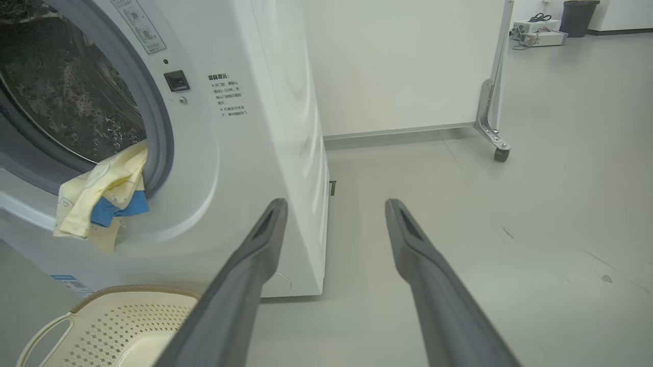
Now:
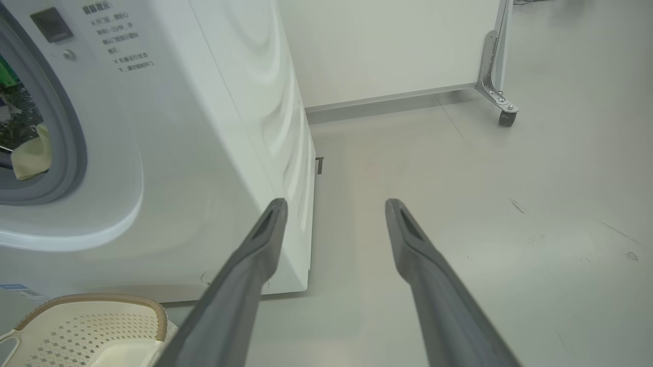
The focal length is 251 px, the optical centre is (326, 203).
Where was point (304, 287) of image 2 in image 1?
[320, 292]
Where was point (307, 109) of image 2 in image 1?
[324, 137]
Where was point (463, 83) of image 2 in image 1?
[463, 122]
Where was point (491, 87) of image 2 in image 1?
[487, 127]
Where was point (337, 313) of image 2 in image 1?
[348, 316]
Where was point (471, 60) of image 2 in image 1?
[470, 103]
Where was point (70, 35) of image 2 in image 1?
[187, 88]
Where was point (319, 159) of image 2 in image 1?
[332, 182]
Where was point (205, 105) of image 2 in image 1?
[274, 141]
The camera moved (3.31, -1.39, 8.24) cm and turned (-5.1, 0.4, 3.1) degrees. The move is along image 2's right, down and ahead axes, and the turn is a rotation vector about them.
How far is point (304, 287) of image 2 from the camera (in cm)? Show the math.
Match in image 1: (320, 292)
Lens distortion: small
Without the rotation = (320, 292) rotated by (5.1, -0.4, -3.1) degrees = (323, 268)
Disparity in x = 323 - 304 = 19 px
Pixels from centre = 323 - 326 = -3 px
Depth = (focal length * move right - pixels from centre * move ahead) / disparity = (251 * 3.31 - (-3) * 8.24) / 19 = (830.81 - (-24.72)) / 19 = 855.53 / 19 = 45.0 cm
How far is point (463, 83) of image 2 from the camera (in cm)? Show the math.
Match in image 1: (463, 122)
Lens distortion: small
Without the rotation = (463, 122) rotated by (5.1, -0.4, -3.1) degrees = (460, 89)
Disparity in y = 89 - 83 = 6 px, too small to triangulate
Estimated depth ≈ 81.3 cm
